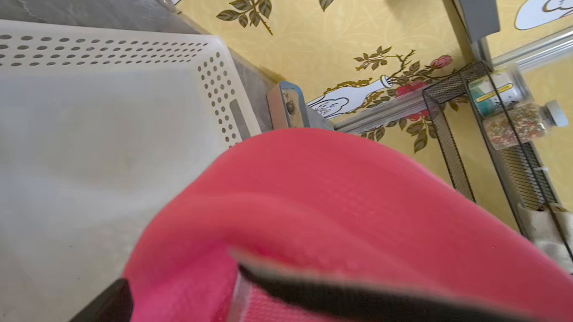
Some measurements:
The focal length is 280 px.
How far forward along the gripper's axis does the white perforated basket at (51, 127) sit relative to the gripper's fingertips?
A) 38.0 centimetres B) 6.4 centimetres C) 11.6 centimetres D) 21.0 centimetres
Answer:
D)
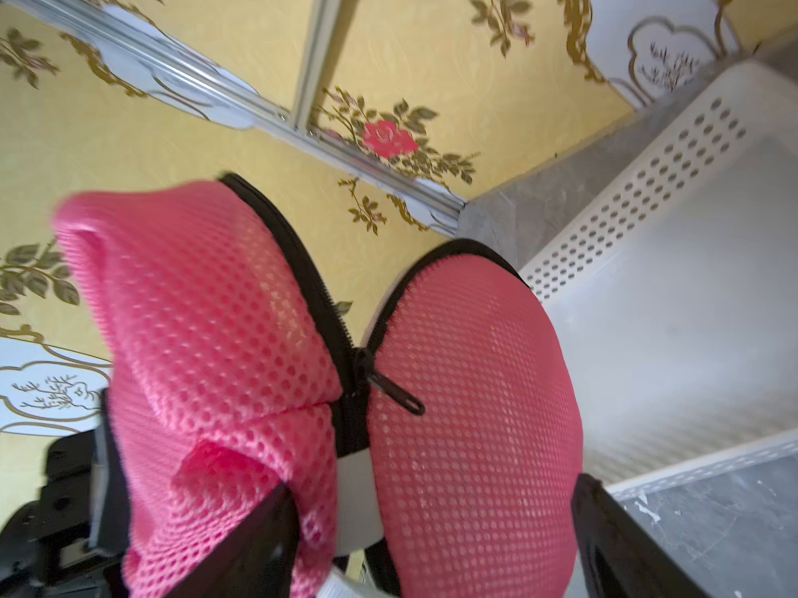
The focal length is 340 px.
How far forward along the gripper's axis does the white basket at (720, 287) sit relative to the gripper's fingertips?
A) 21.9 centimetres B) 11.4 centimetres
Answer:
A)
